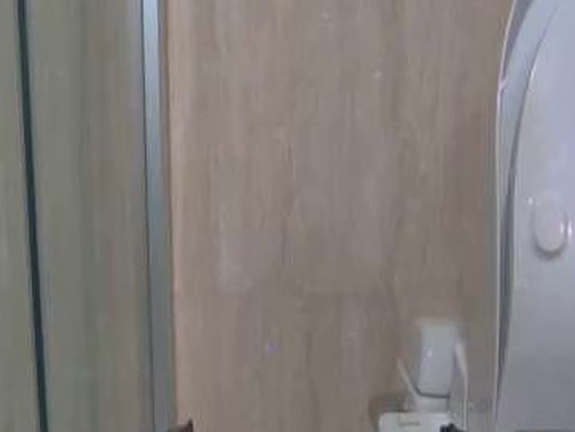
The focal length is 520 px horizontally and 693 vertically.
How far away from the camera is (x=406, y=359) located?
0.773 meters

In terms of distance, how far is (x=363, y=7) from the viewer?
0.764 meters

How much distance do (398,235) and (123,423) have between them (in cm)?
45.9

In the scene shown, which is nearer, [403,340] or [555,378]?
[555,378]

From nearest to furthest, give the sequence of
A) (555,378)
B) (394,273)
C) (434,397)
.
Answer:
(555,378), (434,397), (394,273)

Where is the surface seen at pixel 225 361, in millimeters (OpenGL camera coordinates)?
(-92, -161, -759)

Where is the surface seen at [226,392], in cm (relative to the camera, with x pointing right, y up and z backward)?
(-8.9, -19.7, -75.7)

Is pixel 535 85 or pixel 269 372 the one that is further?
pixel 269 372

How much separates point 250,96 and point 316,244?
18.7 cm

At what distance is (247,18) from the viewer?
0.766 metres

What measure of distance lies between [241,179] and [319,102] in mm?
140

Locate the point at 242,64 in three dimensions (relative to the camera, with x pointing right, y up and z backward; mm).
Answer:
(-63, 162, -765)

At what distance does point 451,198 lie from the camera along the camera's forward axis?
77.9 cm

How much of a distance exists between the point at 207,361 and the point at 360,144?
328 millimetres

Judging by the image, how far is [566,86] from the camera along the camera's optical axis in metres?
0.508

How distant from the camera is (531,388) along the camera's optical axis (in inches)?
19.63

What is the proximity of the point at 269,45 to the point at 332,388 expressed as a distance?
387 mm

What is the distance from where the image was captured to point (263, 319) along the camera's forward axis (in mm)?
760

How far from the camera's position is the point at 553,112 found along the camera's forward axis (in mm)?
504

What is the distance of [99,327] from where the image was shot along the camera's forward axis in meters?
0.736

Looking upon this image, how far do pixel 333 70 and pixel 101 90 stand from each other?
1.085ft

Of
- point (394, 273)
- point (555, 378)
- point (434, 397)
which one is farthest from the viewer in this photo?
point (394, 273)
